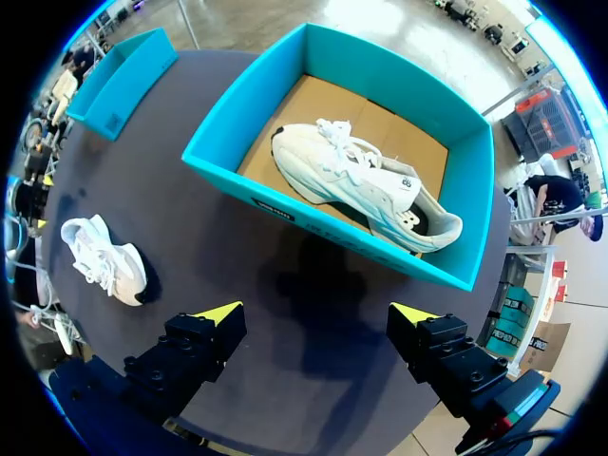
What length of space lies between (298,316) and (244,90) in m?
0.338

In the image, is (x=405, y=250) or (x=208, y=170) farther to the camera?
(x=405, y=250)

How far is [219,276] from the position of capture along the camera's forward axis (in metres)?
0.292

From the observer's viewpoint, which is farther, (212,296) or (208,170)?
(212,296)

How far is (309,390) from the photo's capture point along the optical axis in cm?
29.8

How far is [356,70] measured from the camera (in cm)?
26.5

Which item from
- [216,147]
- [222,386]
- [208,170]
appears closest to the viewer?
[208,170]

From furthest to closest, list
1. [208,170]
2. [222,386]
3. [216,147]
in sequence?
1. [222,386]
2. [216,147]
3. [208,170]

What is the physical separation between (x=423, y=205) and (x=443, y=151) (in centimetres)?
19.7

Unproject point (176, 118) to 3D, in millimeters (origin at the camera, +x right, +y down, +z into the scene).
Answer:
(-299, -244, 291)

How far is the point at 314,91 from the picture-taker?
319mm

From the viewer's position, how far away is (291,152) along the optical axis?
249 millimetres

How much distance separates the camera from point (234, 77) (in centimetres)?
30.9

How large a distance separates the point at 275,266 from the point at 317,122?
219 millimetres

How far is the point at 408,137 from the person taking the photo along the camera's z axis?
33.8cm

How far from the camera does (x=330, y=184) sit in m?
0.242

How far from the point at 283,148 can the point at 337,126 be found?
0.256 feet

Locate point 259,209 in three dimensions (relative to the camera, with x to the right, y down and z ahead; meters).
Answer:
(-0.091, -0.038, 0.305)

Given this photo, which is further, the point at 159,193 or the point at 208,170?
the point at 159,193

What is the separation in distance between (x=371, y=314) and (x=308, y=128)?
12.31 inches

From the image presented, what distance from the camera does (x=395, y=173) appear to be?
0.722ft

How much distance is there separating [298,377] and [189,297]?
242 millimetres

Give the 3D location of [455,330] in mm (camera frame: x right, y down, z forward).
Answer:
(60, 42, 65)
